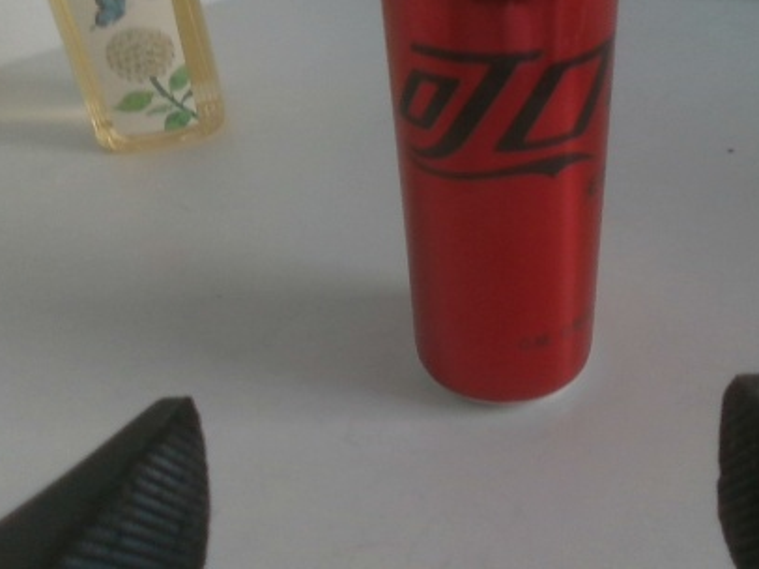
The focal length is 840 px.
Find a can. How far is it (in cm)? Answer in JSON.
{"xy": [500, 139], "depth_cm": 20.0}
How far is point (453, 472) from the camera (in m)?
0.241
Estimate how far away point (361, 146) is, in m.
0.393
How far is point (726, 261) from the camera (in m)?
0.308
